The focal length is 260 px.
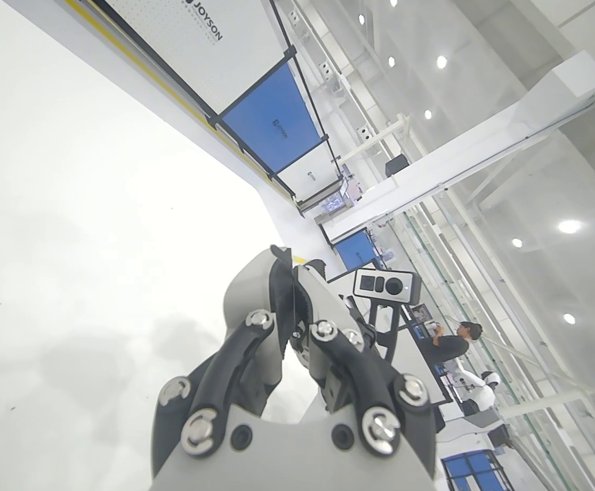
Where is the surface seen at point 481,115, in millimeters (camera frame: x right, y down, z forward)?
(2629, -1862, 3650)

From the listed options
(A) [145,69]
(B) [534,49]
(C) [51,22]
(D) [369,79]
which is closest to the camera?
(C) [51,22]

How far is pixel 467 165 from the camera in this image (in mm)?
3277

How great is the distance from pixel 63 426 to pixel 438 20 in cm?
517.6

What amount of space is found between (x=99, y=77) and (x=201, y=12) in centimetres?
170.4

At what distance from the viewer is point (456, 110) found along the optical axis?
4012 mm

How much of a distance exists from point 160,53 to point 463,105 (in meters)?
4.17

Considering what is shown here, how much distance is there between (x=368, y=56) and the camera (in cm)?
534.5

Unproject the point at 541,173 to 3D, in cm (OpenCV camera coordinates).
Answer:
(326.2, -95.8, 331.9)

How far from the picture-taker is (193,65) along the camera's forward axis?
1.76 meters

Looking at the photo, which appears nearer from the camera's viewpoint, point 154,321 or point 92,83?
point 154,321

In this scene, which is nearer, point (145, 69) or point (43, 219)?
point (43, 219)

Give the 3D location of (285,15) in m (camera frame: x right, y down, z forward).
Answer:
(-0.247, -4.547, 5.127)

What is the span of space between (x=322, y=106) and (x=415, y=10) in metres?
1.98

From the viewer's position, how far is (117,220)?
0.25m

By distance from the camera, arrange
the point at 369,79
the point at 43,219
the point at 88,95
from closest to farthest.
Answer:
1. the point at 43,219
2. the point at 88,95
3. the point at 369,79

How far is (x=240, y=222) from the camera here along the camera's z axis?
53.1cm

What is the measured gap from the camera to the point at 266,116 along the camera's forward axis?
245.4 centimetres

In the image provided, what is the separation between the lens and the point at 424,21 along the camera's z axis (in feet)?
12.48

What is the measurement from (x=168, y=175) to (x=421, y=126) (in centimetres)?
561.0

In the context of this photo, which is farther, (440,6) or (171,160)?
(440,6)

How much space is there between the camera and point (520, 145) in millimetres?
2871

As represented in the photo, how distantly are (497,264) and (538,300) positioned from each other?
86.1cm
